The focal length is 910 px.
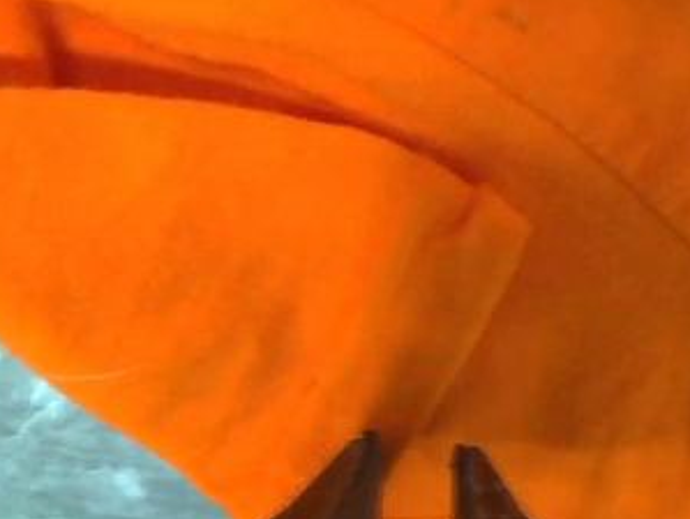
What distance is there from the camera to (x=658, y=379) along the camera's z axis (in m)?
0.14

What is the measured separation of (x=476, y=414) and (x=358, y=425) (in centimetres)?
2.0

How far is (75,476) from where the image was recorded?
0.558ft

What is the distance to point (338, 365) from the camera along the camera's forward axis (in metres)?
0.14

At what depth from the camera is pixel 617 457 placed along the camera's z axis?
15.2cm

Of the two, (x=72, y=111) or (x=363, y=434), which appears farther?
(x=363, y=434)

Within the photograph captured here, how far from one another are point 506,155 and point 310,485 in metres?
0.05

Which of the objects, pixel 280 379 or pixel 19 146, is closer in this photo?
pixel 19 146

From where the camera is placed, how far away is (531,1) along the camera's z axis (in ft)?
0.37

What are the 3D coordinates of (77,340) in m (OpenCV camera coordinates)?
(-0.038, 0.012, 0.136)

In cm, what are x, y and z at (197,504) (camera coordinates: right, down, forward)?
(-2.8, 4.7, 17.3)

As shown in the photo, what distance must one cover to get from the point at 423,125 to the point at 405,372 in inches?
1.65

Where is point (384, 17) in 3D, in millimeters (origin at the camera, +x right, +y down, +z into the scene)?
(5, -29, 112)

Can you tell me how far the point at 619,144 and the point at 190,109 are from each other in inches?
2.25

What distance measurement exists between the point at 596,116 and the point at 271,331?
5.8 centimetres

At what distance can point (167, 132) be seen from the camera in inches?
4.87

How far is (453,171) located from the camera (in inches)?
5.01

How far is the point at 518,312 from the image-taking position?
0.14 meters

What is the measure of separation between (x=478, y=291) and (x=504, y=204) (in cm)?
1.5

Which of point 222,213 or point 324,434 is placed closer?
point 222,213

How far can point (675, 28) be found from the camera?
0.11 m
